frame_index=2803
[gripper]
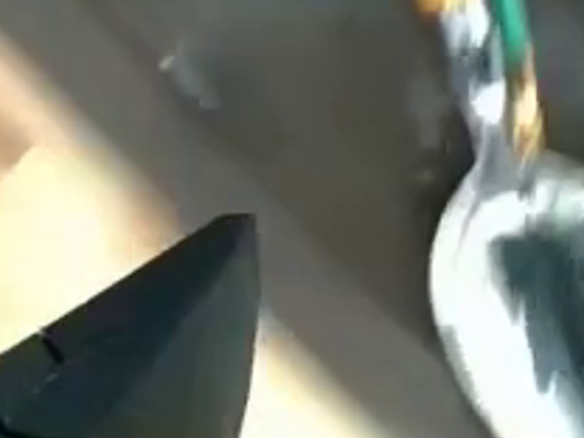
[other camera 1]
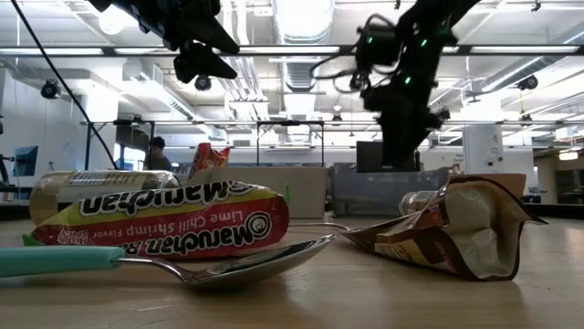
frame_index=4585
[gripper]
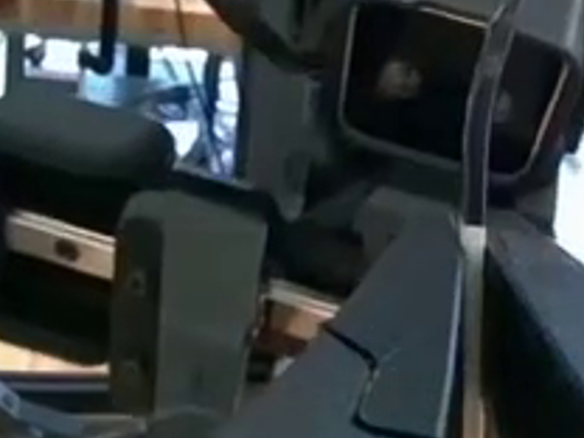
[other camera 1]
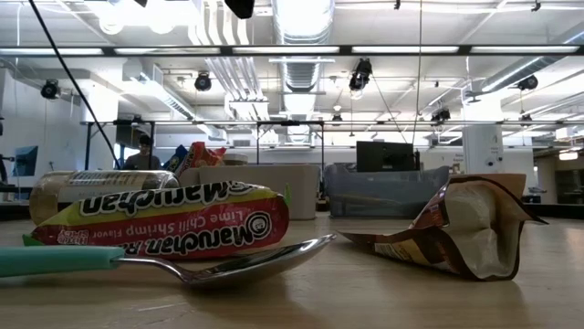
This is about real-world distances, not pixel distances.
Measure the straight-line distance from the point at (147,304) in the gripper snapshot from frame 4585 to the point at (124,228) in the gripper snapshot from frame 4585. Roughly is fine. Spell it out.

Sixteen millimetres

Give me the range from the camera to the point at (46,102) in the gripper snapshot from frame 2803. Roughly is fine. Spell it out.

Two hundred eight millimetres

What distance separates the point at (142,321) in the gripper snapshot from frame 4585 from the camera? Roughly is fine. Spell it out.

One hundred eighty-nine millimetres

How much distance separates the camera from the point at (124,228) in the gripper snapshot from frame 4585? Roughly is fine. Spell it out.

One hundred eighty-one millimetres

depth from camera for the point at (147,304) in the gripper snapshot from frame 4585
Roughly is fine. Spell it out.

One hundred eighty-six millimetres

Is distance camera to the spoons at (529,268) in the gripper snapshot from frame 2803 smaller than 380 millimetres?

Yes

